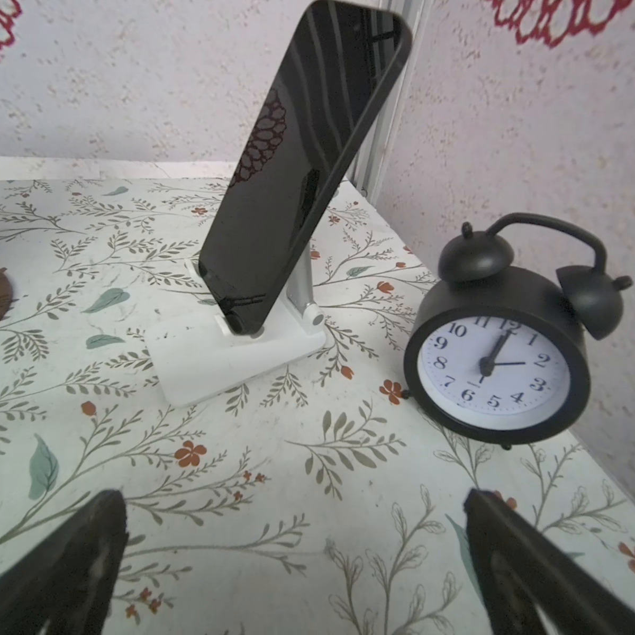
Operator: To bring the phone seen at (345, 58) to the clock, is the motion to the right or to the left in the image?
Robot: Right
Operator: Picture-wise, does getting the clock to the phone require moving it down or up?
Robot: Up
